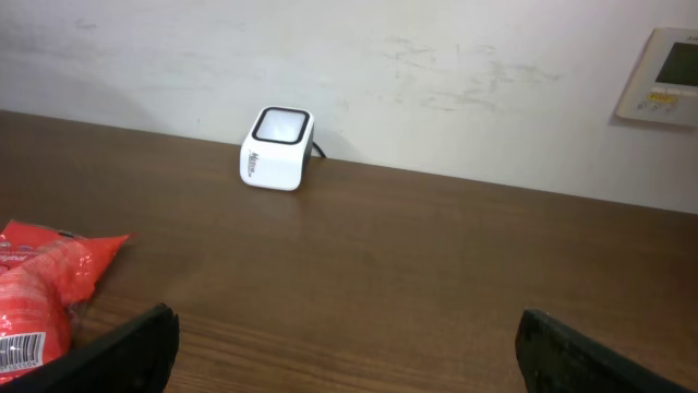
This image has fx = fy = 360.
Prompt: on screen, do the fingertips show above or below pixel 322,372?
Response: Above

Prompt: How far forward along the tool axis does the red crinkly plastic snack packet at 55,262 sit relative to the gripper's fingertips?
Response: 16.0 cm

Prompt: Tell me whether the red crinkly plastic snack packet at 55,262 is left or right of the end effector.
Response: Left

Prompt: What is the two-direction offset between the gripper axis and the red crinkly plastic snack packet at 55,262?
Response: Left by 23.5 cm; down by 9.5 cm

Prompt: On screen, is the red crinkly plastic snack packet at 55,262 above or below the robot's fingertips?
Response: Above

